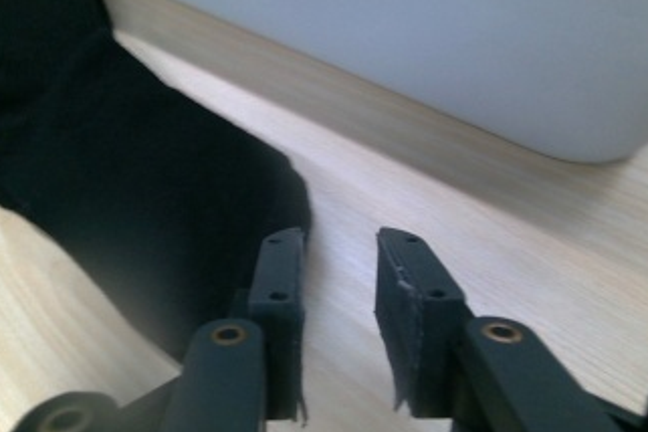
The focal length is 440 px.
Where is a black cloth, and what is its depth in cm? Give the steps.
Pixel: (156, 190)
Edge pixels: (37, 223), (159, 80)
Apparent span = sqrt((159 - 37)**2 + (223 - 80)**2) = 188 px
Actual span ~ 8.3 cm
Depth = focal length * actual span / apparent span = 440 * 8.3 / 188 = 19.4 cm
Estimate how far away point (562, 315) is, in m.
0.141
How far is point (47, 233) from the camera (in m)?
0.181
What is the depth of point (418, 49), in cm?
14.9
